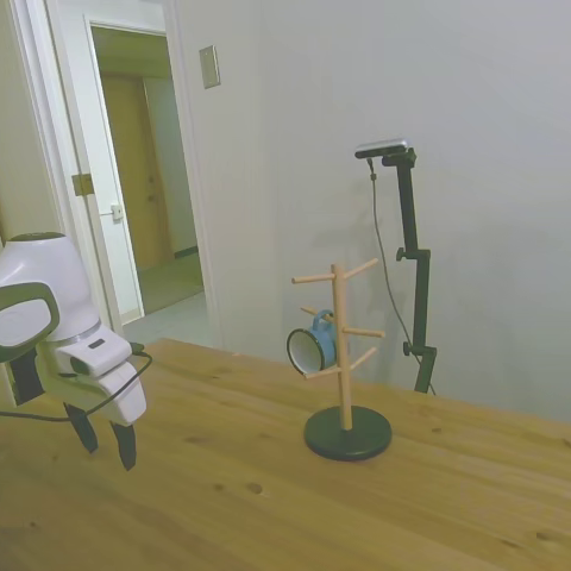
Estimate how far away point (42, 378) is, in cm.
70.6
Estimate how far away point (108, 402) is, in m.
0.611
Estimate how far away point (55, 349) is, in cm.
59.8
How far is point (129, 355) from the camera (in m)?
0.611
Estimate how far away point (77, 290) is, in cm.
59.3
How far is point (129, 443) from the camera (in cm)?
66.3
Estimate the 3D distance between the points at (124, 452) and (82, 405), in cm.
8.9
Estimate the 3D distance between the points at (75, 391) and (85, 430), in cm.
9.2
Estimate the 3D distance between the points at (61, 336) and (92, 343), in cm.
3.9
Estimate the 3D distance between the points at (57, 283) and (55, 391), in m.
0.207
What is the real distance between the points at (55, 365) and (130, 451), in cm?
16.8
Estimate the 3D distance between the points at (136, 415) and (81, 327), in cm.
13.4
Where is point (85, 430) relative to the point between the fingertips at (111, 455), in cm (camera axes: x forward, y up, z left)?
0.8, 3.5, 4.2
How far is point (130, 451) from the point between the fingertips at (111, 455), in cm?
5.6
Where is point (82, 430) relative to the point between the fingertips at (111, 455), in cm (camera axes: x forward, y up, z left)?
0.5, 3.6, 4.5
